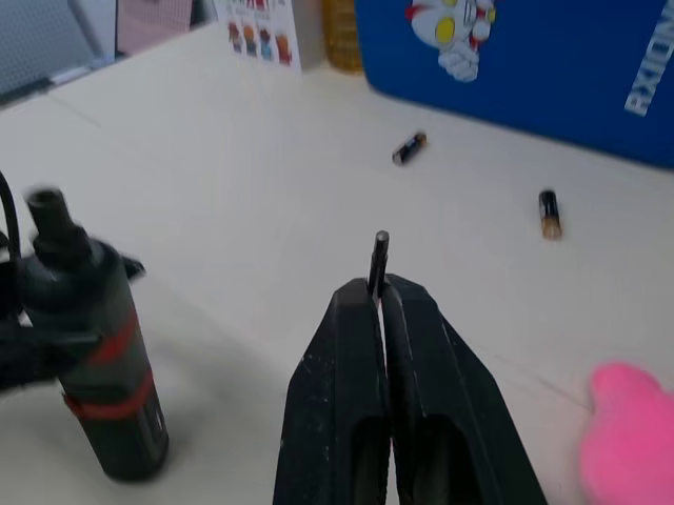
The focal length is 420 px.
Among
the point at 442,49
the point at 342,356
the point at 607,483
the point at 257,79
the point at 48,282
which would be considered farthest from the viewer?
the point at 257,79

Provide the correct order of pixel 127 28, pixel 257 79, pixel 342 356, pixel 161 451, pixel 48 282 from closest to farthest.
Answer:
pixel 342 356 → pixel 48 282 → pixel 161 451 → pixel 257 79 → pixel 127 28

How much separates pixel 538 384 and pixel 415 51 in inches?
14.72

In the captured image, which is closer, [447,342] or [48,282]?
[447,342]

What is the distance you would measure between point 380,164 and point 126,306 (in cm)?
31.9

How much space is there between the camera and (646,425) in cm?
20.7

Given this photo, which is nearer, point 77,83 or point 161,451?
point 161,451

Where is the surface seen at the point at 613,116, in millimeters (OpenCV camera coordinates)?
(262, -127, 385)

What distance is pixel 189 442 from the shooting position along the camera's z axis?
0.259 metres

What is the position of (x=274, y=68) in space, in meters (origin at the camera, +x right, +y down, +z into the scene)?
(-0.088, -0.282, 0.638)

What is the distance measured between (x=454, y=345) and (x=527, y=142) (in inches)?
17.31

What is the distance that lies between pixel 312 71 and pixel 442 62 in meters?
0.229

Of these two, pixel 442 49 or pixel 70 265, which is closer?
pixel 70 265

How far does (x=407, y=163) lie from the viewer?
439 millimetres

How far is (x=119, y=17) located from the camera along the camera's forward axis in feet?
3.677

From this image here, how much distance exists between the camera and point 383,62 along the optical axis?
504 millimetres

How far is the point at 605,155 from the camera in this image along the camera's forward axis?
0.417 metres

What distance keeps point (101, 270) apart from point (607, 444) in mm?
254

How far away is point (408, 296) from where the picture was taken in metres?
0.082

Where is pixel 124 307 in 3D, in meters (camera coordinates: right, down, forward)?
(-0.089, 0.024, 0.179)

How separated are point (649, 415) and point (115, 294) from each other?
264mm

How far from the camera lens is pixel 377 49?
498mm

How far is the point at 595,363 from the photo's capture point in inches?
10.65
